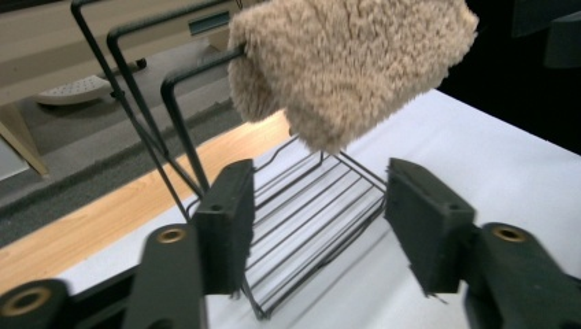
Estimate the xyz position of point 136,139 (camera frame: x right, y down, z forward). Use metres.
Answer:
(-0.722, -0.120, 1.384)

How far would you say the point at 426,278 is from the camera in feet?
0.25

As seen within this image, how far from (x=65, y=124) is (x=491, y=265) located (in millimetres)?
1837

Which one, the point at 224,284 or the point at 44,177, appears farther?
the point at 44,177

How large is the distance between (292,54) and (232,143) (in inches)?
15.14

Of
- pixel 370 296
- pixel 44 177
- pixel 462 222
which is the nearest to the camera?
pixel 462 222

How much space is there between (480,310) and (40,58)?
55.07 inches

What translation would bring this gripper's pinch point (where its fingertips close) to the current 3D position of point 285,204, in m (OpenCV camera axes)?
(-0.016, 0.044, 0.270)

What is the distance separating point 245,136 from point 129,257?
249mm

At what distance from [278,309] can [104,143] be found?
1.39 meters

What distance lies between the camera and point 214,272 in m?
0.08

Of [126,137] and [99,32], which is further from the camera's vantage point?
[126,137]

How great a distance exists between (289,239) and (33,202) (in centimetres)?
127.8

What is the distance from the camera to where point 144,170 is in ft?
4.12

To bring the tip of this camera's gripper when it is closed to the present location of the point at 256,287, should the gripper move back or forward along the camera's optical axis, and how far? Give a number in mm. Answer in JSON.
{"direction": "forward", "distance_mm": 198}

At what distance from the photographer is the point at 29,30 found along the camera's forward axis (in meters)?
0.98

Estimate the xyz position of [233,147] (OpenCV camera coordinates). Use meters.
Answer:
(-0.093, -0.028, 0.481)

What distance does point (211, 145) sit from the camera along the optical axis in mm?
486

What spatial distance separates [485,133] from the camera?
47.6 centimetres

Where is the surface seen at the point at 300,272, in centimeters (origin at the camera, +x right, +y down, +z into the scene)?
(1.1, 11.6, 32.2)

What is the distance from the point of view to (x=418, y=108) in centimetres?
52.1

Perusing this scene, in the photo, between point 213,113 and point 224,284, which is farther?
point 213,113

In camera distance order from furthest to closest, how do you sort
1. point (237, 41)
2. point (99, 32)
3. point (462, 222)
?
point (99, 32) → point (237, 41) → point (462, 222)

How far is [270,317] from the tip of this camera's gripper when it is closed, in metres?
0.23

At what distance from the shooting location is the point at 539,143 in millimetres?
456

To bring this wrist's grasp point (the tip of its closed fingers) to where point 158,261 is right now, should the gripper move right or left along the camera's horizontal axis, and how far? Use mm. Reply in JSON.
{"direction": "left", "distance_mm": 37}

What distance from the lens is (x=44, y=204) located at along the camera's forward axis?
1.14 metres
